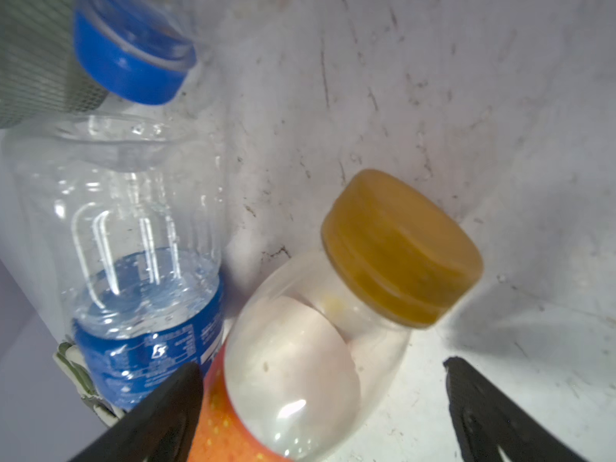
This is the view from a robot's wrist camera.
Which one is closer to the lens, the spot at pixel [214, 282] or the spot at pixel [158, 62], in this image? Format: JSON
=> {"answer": "spot at pixel [158, 62]"}
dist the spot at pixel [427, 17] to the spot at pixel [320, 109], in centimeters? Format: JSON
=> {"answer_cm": 4.0}
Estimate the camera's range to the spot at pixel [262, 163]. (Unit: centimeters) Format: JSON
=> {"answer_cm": 11.4}
